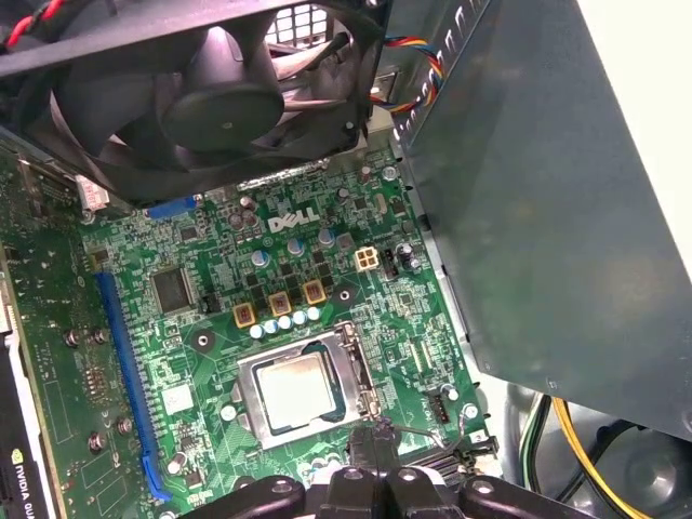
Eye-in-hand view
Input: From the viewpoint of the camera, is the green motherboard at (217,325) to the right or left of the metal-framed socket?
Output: Left.
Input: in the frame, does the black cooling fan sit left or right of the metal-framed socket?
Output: Left.
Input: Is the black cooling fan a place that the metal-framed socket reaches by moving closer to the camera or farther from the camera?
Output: Closer.
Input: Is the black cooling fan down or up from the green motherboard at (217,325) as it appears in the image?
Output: Up.
